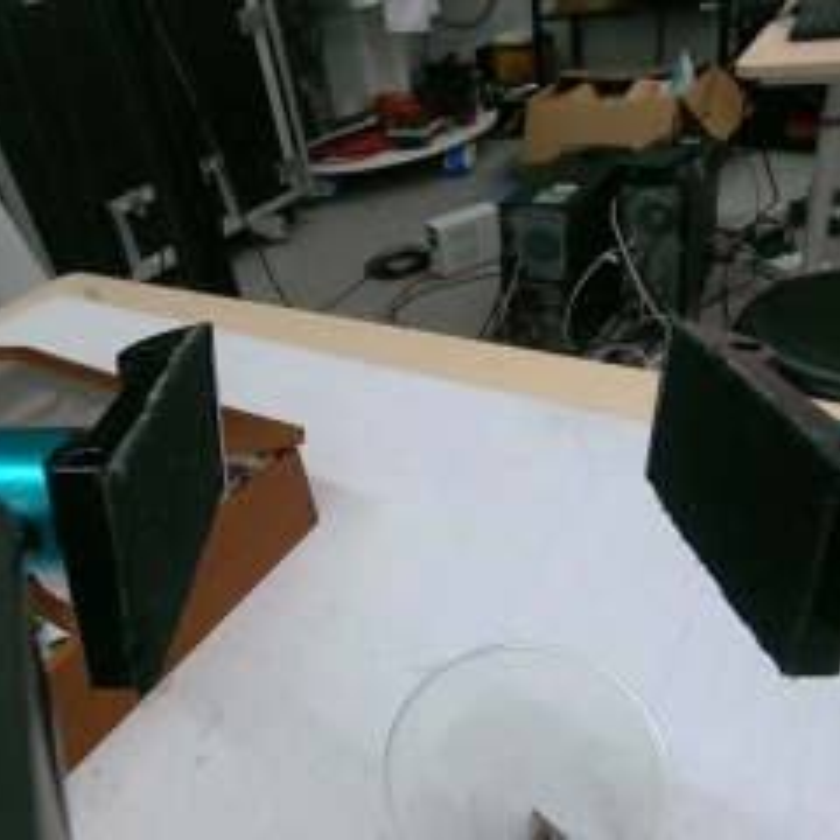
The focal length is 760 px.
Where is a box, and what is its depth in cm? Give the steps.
Position in the image: (607, 106)
Endpoints: (525, 121), (743, 92)
Apparent size = sqrt((743 - 525)**2 + (121 - 92)**2) = 220 px
Actual size ~ 70.0 cm
Distance = focal length * actual size / apparent size = 760 * 70.0 / 220 = 241.8 cm
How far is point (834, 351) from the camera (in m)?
0.838
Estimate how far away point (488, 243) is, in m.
2.215
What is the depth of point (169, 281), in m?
2.296
